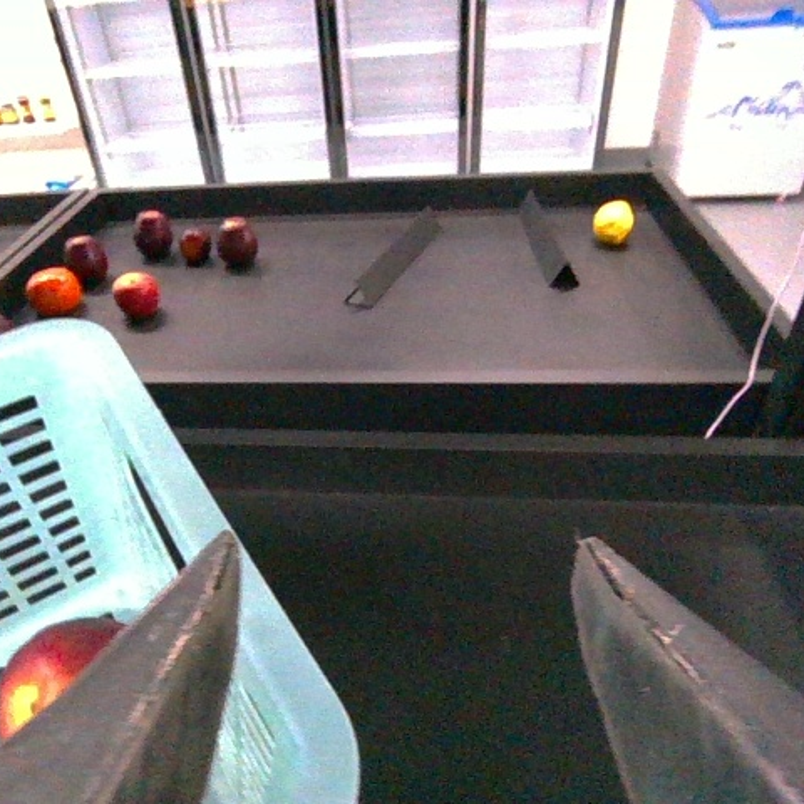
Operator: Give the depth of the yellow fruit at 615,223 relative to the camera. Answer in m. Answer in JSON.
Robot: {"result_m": 1.144}
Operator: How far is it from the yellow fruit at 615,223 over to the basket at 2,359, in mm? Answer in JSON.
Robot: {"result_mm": 1071}
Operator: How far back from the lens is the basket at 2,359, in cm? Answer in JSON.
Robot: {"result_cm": 32.7}
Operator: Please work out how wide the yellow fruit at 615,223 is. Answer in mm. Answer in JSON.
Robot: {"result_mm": 69}
